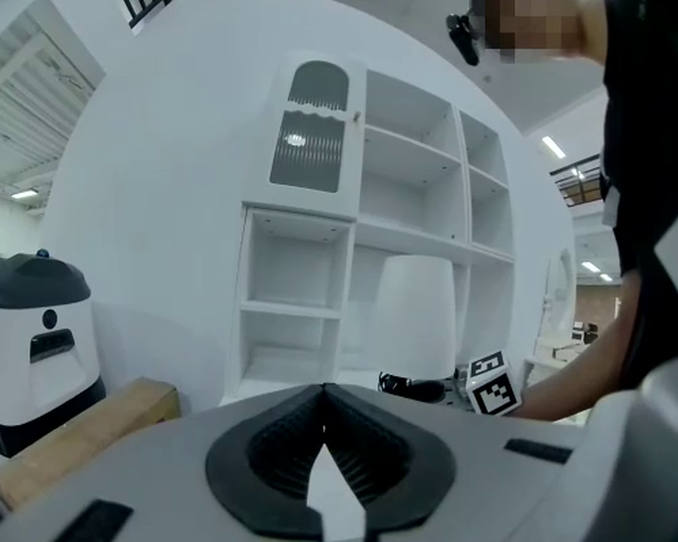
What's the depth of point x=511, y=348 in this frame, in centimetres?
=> 72.6 cm
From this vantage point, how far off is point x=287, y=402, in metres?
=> 0.078 m
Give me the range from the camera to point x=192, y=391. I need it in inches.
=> 24.6 in
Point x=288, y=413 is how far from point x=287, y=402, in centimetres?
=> 1.0 cm
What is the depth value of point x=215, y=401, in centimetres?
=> 64.6 cm
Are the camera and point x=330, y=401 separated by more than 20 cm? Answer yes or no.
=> no
